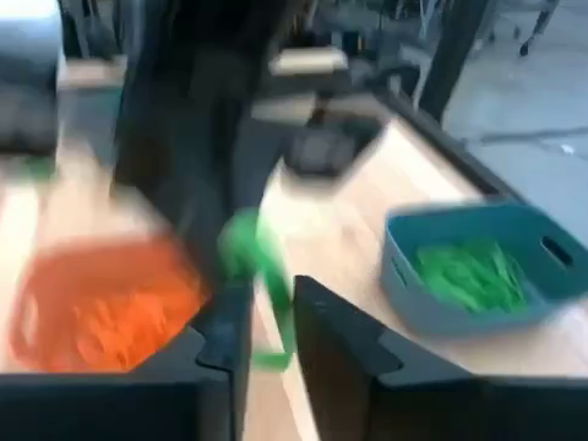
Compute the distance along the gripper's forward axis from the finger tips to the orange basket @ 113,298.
17.7 cm.
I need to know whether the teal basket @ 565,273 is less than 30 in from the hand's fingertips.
Yes.
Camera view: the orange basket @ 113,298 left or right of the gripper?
Left.
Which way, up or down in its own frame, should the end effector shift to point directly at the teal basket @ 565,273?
Down.
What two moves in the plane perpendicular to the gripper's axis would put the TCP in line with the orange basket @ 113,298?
10.8 cm to the left and 11.0 cm down.
